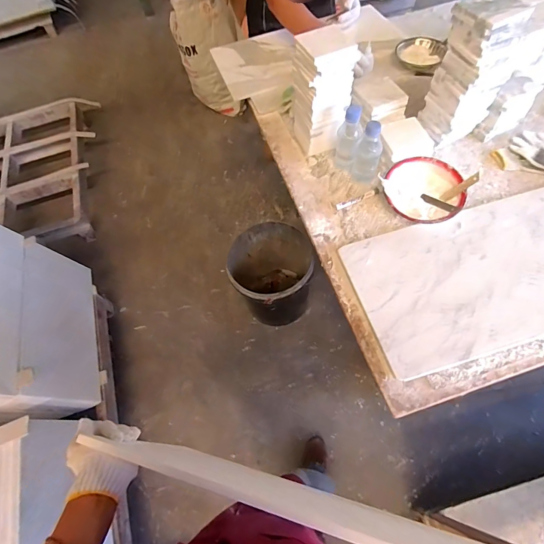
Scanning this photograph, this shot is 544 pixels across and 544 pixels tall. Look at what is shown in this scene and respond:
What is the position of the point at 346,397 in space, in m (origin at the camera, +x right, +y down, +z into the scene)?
(0.304, 0.513, 1.401)

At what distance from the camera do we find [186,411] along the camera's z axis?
1.43 meters

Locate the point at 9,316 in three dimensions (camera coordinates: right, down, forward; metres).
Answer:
(-0.831, 0.141, 1.090)

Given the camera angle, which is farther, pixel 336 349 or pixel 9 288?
pixel 336 349

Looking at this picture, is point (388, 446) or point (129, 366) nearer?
point (388, 446)

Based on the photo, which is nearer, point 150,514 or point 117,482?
point 117,482

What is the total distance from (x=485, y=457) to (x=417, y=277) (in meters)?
0.98

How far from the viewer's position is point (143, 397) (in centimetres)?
147.9

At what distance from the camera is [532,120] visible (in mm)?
930

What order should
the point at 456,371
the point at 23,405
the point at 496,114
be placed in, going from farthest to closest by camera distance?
the point at 23,405, the point at 496,114, the point at 456,371

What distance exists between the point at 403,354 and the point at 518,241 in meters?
0.38

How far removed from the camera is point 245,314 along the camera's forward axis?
159.1 centimetres

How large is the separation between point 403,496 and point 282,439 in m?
0.47

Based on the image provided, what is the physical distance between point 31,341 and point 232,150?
1569mm

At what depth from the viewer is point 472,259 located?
2.390 ft

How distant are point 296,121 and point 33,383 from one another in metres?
1.13

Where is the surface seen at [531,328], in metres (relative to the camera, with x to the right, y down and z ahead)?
(0.493, 0.106, 0.651)

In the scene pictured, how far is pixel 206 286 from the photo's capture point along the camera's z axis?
1.69 meters

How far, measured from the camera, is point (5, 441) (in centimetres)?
96.5

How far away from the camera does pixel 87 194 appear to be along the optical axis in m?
1.95

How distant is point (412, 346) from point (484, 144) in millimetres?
616

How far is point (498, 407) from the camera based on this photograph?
53.19 inches

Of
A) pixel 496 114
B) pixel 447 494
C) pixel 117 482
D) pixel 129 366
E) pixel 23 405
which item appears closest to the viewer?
pixel 117 482
